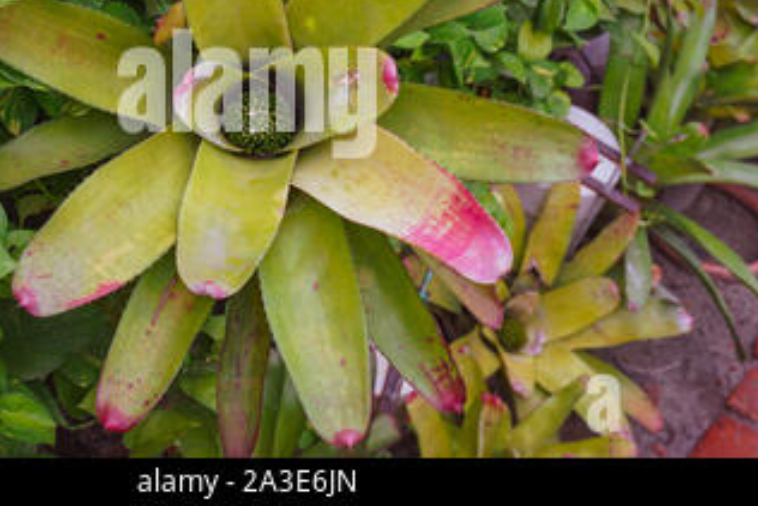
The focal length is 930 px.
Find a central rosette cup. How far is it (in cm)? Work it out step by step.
Location: (286, 99)
Edge pixels: (176, 111), (396, 85)
Size in pixels = √((396 - 176)² + (111 - 85)²) = 222 px
Actual size ≈ 15.3 cm
Depth = focal length · actual size / size in pixels = 930 · 15.3 / 222 = 64.1 cm
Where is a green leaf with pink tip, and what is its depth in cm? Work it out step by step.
Location: (320, 320)
Edge pixels: (296, 195), (344, 444)
Size in pixels = √((344 - 296)² + (444 - 195)²) = 254 px
Actual size ≈ 16.9 cm
Depth = focal length · actual size / size in pixels = 930 · 16.9 / 254 = 61.9 cm
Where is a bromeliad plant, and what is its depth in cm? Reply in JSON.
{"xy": [269, 161], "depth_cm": 64.0}
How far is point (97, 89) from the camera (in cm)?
64.8
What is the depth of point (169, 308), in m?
0.64
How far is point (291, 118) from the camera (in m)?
0.65
